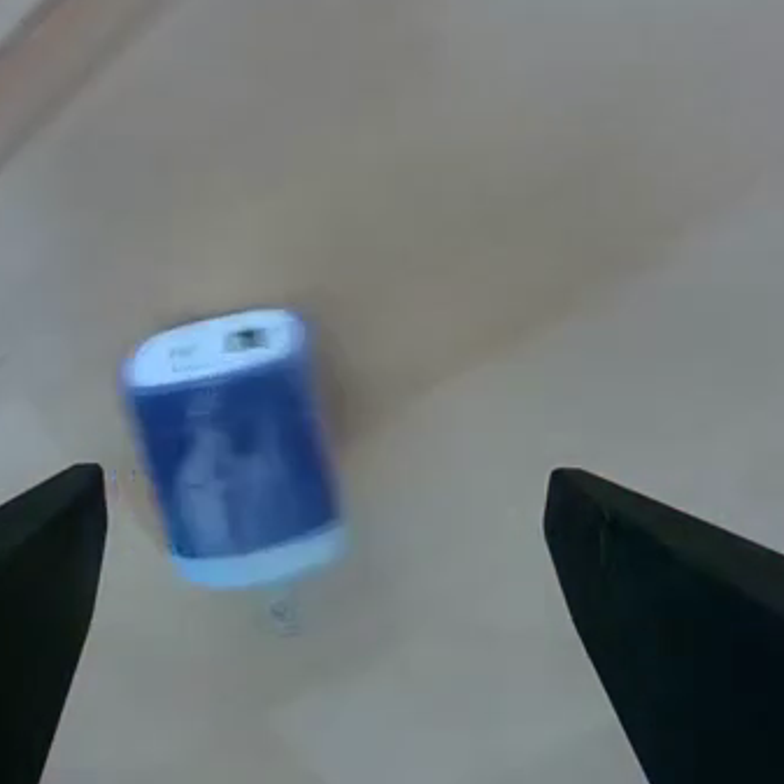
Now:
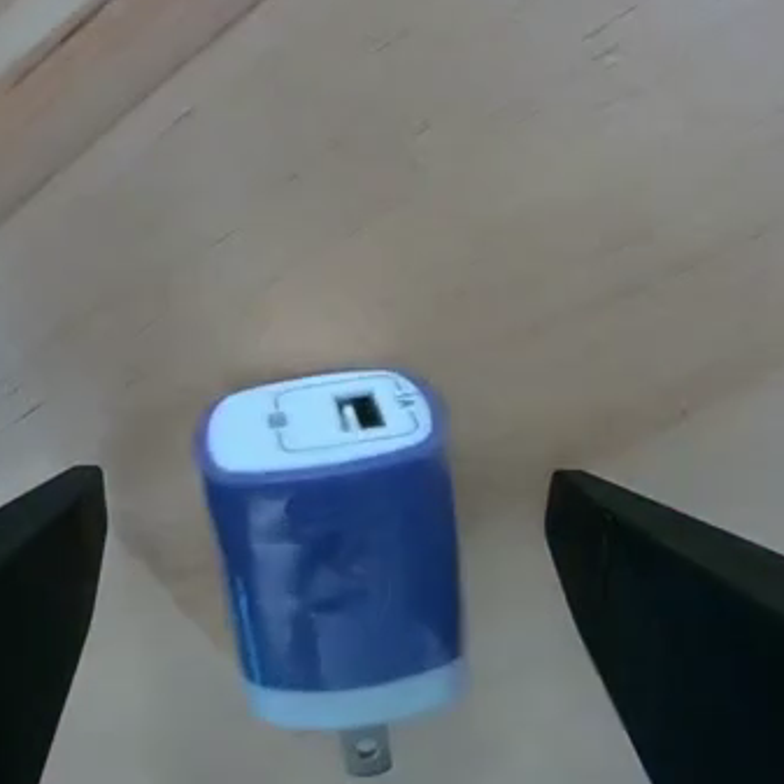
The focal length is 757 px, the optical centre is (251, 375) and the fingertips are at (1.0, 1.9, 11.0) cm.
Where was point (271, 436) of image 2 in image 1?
[173, 361]
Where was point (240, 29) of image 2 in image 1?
[147, 28]
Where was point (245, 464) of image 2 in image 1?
[151, 381]
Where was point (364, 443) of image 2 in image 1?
[241, 359]
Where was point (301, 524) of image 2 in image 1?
[198, 423]
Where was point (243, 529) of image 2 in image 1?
[155, 431]
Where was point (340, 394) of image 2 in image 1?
[232, 329]
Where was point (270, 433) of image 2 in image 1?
[173, 359]
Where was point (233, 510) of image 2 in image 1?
[149, 419]
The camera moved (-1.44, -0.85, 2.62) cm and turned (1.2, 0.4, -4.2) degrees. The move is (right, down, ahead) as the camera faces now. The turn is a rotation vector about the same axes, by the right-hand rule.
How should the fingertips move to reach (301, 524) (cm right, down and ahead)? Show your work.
Same point in image 1: (198, 423)
Lens distortion: small
Corrected for the turn = (198, 423) rotated by (-1.2, -0.4, 4.2) degrees = (189, 435)
Shift in x = 189 - 301 = -112 px
Pixels from centre = 189 - 251 = -62 px
Depth = (focal length * move right - pixels from centre * move ahead) / shift = (757 * (-1.44) - (-62) * 2.62) / (-112) = (-1090.08 - (-162.44)) / (-112) = -927.64 / (-112) = 8.3 cm
Right of the camera = (x - centre x) * depth / focal length = (301 - 251) * 8.3 / 757 = 0.5 cm
Down from the camera = (y - centre y) * depth / focal length = (524 - 375) * 8.3 / 757 = 1.6 cm
Offset = (right, down, depth) - fingertips = (0.5, 1.6, 8.3) - (1.0, 1.9, 11.0) = (-0.5, -0.3, -2.7) cm
Between the fingers? maybe
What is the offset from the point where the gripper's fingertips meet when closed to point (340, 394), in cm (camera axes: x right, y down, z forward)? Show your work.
Same point in image 1: (232, 329)
Lens distortion: small
Corrected for the turn = (232, 329) rotated by (-1.2, -0.4, 4.2) degrees = (230, 343)
Shift in x = 230 - 340 = -110 px
Pixels from centre = 230 - 251 = -21 px
Depth = (focal length * move right - pixels from centre * move ahead) / shift = (757 * (-1.44) - (-21) * 2.62) / (-110) = (-1090.08 - (-55.02)) / (-110) = -1035.06 / (-110) = 9.4 cm
Right of the camera = (x - centre x) * depth / focal length = (340 - 251) * 9.4 / 757 = 1.1 cm
Down from the camera = (y - centre y) * depth / focal length = (394 - 375) * 9.4 / 757 = 0.2 cm
Offset = (right, down, depth) - fingertips = (1.1, 0.2, 9.4) - (1.0, 1.9, 11.0) = (0.1, -1.7, -1.6) cm
Between the fingers? no
